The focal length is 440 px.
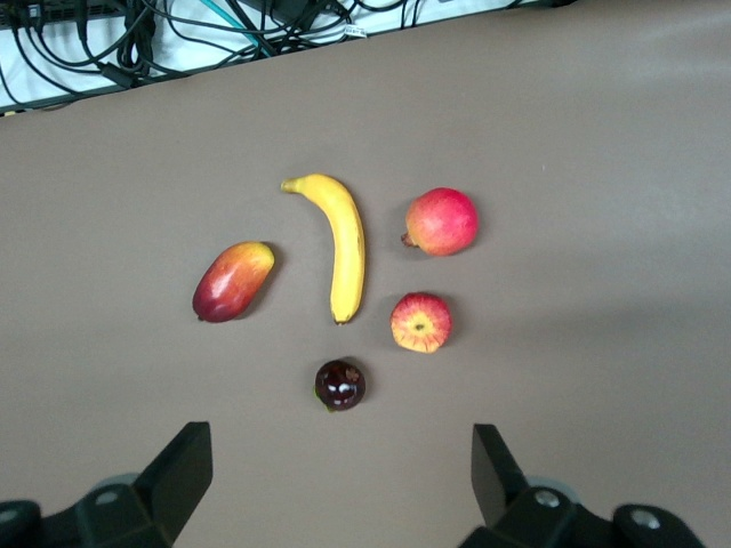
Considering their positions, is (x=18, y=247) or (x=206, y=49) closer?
(x=206, y=49)

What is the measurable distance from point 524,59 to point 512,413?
420mm

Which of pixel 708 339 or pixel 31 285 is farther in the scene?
pixel 31 285

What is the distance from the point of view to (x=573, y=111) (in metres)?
0.507

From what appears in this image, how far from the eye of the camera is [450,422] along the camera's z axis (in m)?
0.546

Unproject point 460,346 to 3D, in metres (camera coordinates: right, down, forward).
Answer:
(0.112, 0.082, 0.540)

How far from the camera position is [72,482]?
63.0 centimetres

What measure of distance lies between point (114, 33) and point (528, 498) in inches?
28.49

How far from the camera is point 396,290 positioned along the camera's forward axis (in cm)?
54.8

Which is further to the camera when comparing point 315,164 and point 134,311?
point 134,311

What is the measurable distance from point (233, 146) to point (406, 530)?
54.1 centimetres

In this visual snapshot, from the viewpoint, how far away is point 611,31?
49.7 centimetres

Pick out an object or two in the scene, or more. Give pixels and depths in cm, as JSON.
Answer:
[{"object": "small dark fruit", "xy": [340, 386], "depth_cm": 51.3}, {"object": "streaked red apple", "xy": [420, 322], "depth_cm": 48.5}, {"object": "pomegranate", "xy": [442, 220], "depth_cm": 46.7}, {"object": "yellow banana", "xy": [343, 247], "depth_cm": 51.9}, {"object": "red-orange mango", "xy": [233, 281], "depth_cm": 52.8}]

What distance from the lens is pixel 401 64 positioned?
1.750 ft

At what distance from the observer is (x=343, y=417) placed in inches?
22.32

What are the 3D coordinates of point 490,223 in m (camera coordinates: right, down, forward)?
(0.145, -0.066, 0.527)

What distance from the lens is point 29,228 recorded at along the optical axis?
619 mm

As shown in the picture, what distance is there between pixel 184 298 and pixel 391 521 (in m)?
0.397
